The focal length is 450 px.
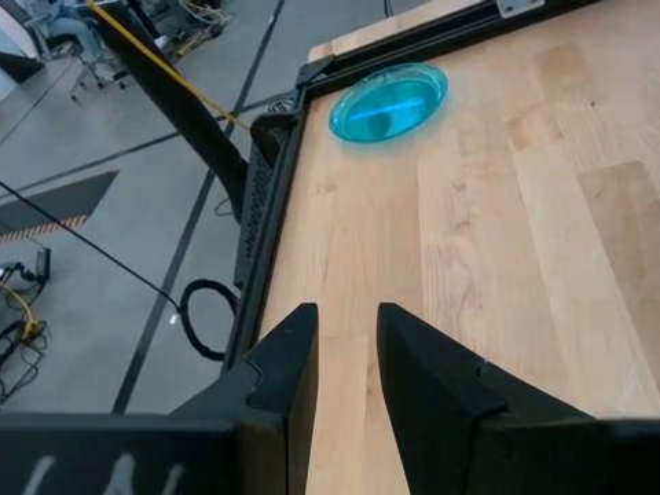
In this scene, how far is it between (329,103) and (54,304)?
2333 millimetres

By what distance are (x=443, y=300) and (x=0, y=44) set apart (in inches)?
274.22

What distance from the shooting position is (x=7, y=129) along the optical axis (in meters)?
5.044

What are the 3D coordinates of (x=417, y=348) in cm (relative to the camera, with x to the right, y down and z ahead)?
(1.6, 1.9, 8.2)

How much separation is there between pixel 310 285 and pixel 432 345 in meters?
0.373

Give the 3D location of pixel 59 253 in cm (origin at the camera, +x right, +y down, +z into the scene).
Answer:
(-169.3, 3.8, 270.3)

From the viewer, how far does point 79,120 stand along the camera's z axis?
425.4cm

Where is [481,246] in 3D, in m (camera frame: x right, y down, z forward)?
(0.132, -0.001, 0.396)

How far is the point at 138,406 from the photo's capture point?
166.6cm

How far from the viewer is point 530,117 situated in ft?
1.550

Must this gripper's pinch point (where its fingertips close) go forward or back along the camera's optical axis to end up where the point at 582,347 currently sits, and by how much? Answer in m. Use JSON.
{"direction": "forward", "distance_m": 0.202}

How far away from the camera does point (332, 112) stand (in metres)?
0.623

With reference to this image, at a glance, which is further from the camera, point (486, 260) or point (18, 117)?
point (18, 117)

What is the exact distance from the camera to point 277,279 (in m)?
0.475

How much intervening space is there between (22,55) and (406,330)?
23.370 feet

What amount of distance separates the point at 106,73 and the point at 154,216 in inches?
116.88

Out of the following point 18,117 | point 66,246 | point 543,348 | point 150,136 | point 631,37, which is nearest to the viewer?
point 543,348

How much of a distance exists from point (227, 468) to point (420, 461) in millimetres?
60

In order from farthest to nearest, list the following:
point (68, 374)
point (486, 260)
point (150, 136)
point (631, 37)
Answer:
point (150, 136) → point (68, 374) → point (631, 37) → point (486, 260)

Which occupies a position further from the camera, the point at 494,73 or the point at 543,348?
the point at 494,73

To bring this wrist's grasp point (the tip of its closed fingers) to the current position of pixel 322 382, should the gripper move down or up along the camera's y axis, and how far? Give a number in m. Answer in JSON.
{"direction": "down", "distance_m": 0.095}

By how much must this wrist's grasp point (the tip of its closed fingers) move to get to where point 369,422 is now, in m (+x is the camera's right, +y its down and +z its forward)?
(0.024, 0.113, 0.229)

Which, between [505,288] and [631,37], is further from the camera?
[631,37]

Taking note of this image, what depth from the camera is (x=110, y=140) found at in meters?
3.569

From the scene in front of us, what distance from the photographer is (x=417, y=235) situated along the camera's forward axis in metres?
0.435

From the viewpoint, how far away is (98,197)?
9.881ft

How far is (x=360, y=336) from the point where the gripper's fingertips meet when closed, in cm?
28.7
